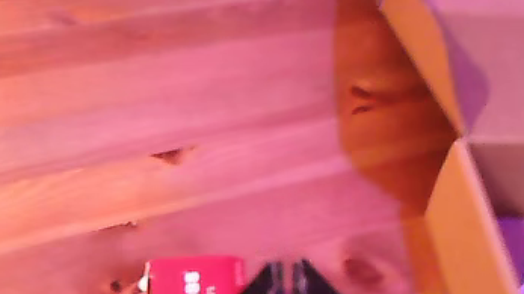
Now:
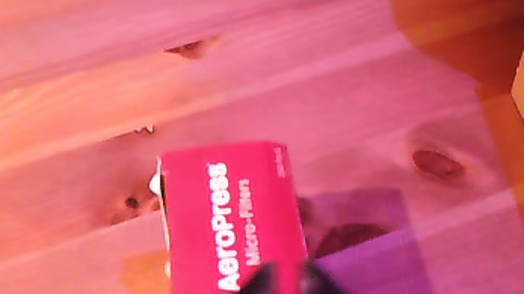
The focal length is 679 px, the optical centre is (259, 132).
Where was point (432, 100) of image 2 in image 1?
[363, 216]
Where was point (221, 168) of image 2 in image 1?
[194, 275]
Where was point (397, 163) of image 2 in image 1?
[331, 268]
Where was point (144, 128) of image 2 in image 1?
[129, 223]
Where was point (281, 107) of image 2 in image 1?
[242, 213]
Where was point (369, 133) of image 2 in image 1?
[311, 241]
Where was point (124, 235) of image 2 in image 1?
out of view
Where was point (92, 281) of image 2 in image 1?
out of view
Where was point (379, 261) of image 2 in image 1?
out of view
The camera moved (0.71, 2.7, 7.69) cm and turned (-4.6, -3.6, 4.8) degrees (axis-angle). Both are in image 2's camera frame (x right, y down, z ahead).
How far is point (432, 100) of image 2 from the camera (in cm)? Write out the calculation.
Match in image 1: (363, 216)
Lens distortion: small
Corrected for the turn = (363, 216) rotated by (4.6, 3.6, -4.8) degrees = (411, 151)
Parallax in y = 151 − 100 = 51 px
Pixels from centre = 151 − 132 = 19 px
Depth = (focal length × move down − pixels from centre × move ahead) ÷ parallax = (679 × 2.7 − 19 × 7.69) ÷ 51 = (1833.3 − 146.11) ÷ 51 = 1687.19 ÷ 51 = 33.1 cm
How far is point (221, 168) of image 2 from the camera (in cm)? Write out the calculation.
Match in image 1: (194, 275)
Lens distortion: small
Corrected for the turn = (194, 275) rotated by (4.6, 3.6, -4.8) degrees = (247, 222)
Parallax in y = 222 − 168 = 54 px
Pixels from centre = 222 − 132 = 90 px
Depth = (focal length × move down − pixels from centre × move ahead) ÷ parallax = (679 × 2.7 − 90 × 7.69) ÷ 54 = (1833.3 − 692.1) ÷ 54 = 1141.2 ÷ 54 = 21.1 cm
